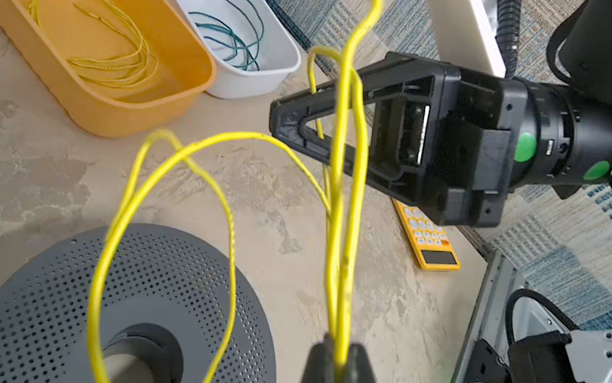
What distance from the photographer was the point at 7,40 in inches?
17.93

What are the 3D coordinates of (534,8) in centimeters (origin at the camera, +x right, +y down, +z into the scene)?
(34.6, -25.9, 57.6)

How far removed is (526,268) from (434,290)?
0.259 m

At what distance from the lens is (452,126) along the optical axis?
0.633ft

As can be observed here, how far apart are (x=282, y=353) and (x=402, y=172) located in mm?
294

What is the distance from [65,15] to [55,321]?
0.367 m

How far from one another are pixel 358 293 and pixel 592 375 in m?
0.251

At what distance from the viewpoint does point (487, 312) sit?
0.656 m

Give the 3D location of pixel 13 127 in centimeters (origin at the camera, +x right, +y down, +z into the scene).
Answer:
(-27.1, -5.9, 41.5)

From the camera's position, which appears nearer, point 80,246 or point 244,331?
point 80,246

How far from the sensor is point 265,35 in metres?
0.654

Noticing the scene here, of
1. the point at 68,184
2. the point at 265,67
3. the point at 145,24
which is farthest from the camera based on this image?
the point at 265,67

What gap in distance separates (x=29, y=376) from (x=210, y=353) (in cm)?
11.0

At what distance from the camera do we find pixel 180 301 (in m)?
0.347

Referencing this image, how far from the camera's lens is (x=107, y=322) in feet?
1.034

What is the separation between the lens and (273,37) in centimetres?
64.4

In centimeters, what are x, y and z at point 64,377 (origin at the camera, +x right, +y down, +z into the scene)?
(-14.4, 10.2, 28.8)

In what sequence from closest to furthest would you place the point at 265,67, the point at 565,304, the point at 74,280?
the point at 74,280, the point at 265,67, the point at 565,304

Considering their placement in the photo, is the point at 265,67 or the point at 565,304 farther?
the point at 565,304

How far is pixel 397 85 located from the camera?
19.3 centimetres

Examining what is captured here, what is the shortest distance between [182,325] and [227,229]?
0.155 m

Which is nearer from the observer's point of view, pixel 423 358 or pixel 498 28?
pixel 498 28

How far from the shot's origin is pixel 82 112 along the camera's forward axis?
42.4 cm
